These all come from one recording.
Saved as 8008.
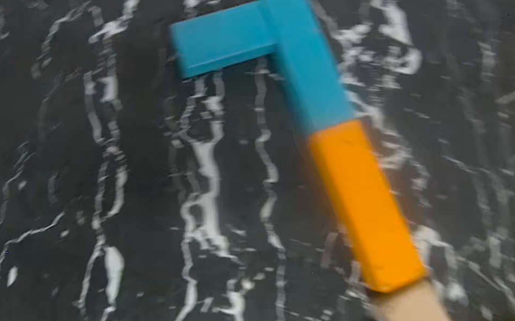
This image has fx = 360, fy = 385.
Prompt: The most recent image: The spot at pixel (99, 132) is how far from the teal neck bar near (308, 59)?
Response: 13.2 cm

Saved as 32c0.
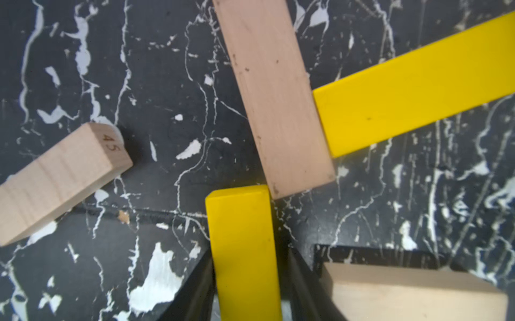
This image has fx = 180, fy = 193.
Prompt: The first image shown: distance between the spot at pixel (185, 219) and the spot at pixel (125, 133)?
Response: 5.9 cm

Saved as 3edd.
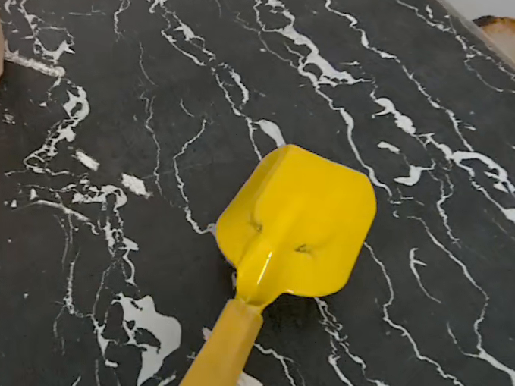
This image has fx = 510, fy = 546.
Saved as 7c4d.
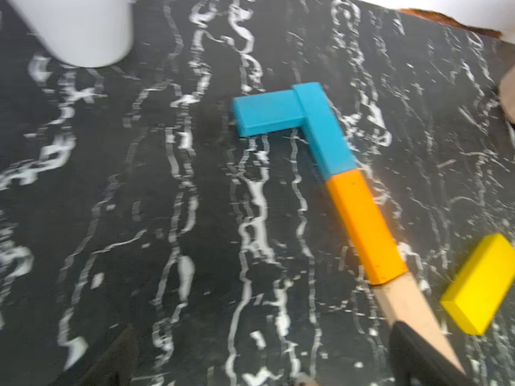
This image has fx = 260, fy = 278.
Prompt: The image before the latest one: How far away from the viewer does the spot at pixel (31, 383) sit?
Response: 22.7 cm

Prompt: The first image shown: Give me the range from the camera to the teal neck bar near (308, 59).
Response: 22.6 cm

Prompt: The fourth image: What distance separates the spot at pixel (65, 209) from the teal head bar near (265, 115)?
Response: 16.0 cm

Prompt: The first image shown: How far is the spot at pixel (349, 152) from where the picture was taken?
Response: 22.1 cm

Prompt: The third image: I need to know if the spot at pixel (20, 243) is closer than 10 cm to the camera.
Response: no

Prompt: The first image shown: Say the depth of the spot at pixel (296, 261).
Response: 21.8 cm

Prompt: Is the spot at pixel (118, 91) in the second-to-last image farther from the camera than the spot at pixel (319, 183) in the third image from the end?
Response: yes

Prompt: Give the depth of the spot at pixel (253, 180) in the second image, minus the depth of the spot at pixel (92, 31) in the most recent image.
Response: -9.9 cm

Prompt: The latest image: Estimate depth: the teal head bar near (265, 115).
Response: 22.2 cm

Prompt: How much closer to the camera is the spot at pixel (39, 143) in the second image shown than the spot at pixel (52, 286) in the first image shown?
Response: 8.0 cm

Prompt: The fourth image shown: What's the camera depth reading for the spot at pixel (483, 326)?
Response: 19.8 cm

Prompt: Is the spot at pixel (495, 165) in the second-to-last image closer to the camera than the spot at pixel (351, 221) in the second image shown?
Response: no

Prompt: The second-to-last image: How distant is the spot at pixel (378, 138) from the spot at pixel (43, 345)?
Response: 21.2 cm

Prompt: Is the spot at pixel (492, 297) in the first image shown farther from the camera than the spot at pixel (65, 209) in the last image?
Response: yes

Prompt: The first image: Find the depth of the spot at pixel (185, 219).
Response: 20.5 cm

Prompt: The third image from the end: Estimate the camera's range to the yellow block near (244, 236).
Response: 7.8 cm

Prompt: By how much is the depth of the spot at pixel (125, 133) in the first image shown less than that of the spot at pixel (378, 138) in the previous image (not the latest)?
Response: 10.7 cm

